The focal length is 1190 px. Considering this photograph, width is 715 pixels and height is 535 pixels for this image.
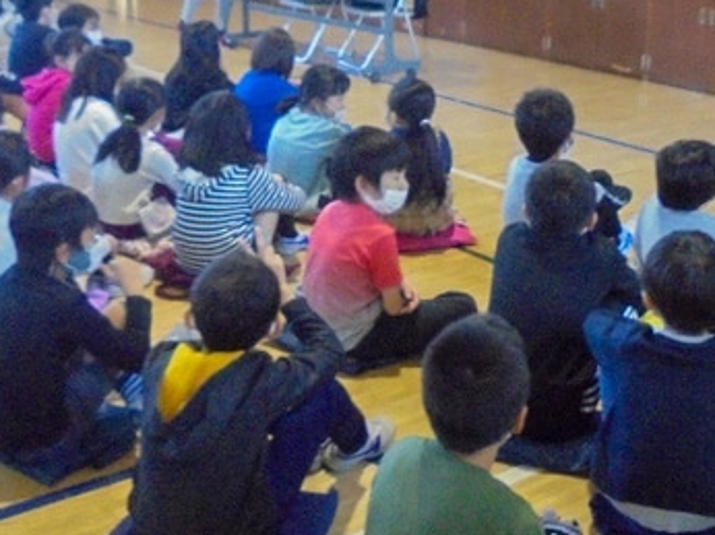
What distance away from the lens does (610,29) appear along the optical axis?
7.55m

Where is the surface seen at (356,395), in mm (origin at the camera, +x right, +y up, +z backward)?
(-1, -351, -3340)

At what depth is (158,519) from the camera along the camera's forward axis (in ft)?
8.05

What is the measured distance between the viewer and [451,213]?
4.56 metres

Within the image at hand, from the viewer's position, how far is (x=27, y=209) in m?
2.70

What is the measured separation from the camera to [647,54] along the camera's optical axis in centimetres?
734

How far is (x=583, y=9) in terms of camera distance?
302 inches

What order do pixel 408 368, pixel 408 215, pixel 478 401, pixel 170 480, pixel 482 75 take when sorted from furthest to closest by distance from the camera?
pixel 482 75 → pixel 408 215 → pixel 408 368 → pixel 170 480 → pixel 478 401

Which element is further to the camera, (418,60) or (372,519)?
(418,60)

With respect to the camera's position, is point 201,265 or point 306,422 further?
point 201,265

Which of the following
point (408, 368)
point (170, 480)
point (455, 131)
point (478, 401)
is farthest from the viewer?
point (455, 131)

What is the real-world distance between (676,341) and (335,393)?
0.74 m

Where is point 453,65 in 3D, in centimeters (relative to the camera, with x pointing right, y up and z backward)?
(64, 135, -785)

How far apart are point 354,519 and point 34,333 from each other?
835 millimetres

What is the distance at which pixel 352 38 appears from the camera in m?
8.18

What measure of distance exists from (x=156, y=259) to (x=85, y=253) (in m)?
0.58

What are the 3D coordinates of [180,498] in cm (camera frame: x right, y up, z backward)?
(-34, -45, -239)

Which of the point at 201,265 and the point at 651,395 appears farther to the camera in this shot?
the point at 201,265

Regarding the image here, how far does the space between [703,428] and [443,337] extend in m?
0.75

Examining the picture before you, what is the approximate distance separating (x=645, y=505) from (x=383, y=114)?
414 cm

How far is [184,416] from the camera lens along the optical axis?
7.53ft

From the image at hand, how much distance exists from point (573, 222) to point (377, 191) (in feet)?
2.11

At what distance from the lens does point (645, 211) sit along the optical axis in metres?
3.31
